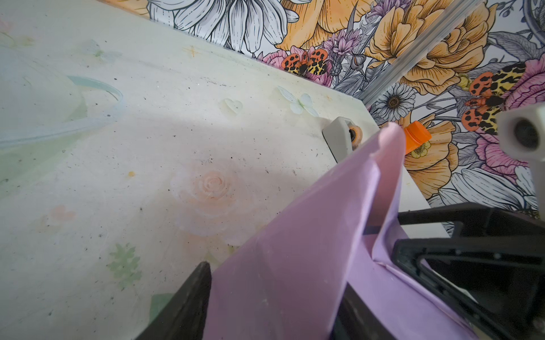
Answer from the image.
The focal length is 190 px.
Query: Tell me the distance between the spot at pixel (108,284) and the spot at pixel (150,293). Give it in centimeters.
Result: They're about 3.2 centimeters apart.
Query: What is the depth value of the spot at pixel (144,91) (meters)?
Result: Roughly 0.269 meters.
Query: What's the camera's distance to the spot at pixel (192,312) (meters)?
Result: It's 0.073 meters away.
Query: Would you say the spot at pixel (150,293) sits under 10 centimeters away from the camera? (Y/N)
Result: N
